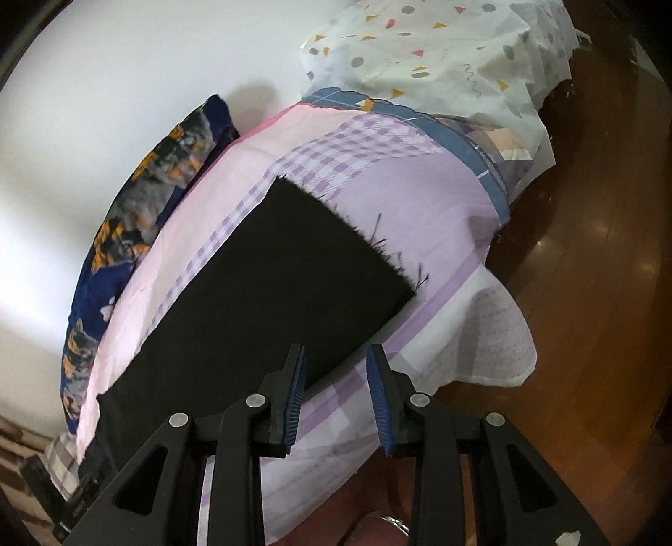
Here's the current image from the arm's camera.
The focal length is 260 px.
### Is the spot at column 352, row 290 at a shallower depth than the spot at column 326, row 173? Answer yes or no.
Yes

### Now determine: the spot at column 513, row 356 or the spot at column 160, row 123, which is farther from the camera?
The spot at column 160, row 123

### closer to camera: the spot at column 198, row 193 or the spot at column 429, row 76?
The spot at column 429, row 76

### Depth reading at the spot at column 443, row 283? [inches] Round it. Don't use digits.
Five inches

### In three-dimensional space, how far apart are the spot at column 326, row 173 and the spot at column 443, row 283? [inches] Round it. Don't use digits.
Six inches

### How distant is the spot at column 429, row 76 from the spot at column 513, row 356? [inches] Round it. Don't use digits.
Sixteen inches

